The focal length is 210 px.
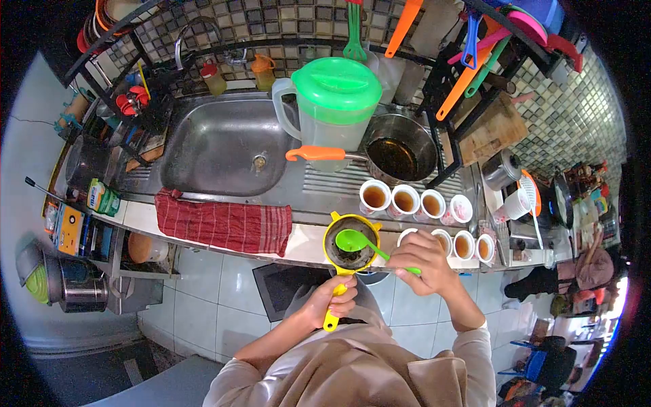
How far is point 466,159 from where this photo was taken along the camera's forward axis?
1.272ft

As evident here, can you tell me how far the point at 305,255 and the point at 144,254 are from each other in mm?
1189

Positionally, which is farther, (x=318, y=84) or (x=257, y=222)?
(x=257, y=222)

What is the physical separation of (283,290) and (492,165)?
1.31 metres

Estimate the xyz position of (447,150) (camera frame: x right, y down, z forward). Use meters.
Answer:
(0.332, -0.151, 0.442)

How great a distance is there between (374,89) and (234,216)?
42.2cm

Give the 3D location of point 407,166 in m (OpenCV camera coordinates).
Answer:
(0.255, -0.121, 0.543)

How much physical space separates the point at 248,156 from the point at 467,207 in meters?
0.70

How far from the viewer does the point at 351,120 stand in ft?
1.17

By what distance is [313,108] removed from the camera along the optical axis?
0.36 meters

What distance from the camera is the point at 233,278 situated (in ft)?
4.22

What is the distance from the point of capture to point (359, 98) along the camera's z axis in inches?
12.53

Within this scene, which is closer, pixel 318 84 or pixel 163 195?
pixel 318 84

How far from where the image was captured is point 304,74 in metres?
0.31

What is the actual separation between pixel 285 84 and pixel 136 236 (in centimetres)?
140.5

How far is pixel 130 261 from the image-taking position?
0.93m

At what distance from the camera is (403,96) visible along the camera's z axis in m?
0.56

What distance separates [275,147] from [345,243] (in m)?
0.48

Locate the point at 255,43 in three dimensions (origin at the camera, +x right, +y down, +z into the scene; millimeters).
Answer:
(-199, -538, 494)

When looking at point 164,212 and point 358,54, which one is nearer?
point 358,54

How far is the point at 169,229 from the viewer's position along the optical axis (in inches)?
18.94
